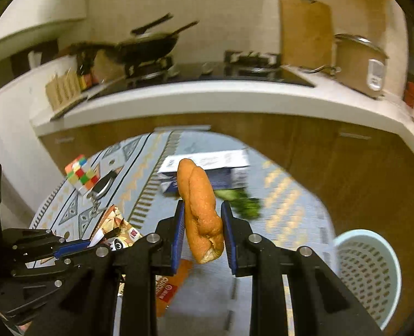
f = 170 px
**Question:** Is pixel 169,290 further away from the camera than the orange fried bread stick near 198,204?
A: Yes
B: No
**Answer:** A

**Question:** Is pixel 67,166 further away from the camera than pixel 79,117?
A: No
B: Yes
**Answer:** A

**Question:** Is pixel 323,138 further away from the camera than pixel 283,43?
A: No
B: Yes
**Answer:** A

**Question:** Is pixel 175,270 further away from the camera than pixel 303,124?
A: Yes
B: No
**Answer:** B

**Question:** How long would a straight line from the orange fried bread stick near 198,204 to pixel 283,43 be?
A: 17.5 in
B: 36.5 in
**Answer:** B

